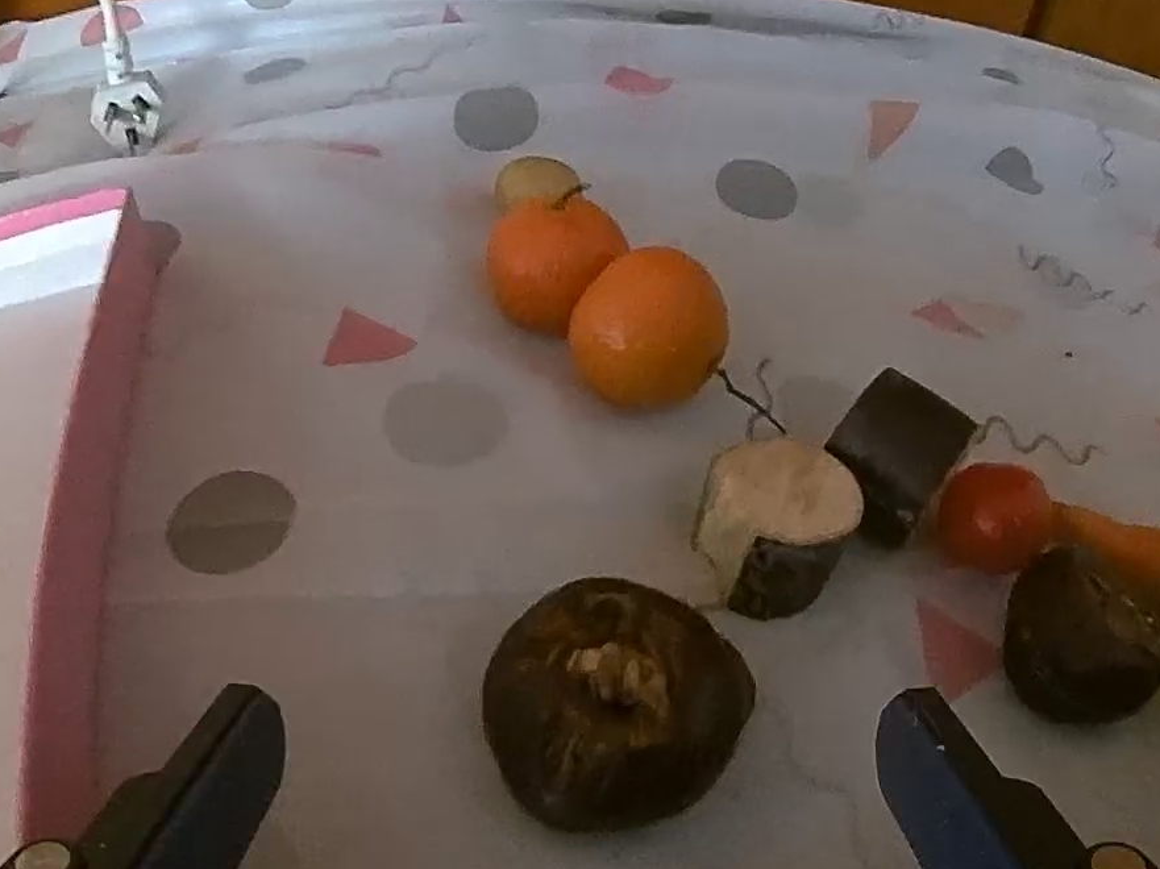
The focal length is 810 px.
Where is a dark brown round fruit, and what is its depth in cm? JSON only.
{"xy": [619, 701], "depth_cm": 12.6}
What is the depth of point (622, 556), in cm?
17.4
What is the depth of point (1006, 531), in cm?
16.6
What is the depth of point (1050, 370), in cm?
23.4
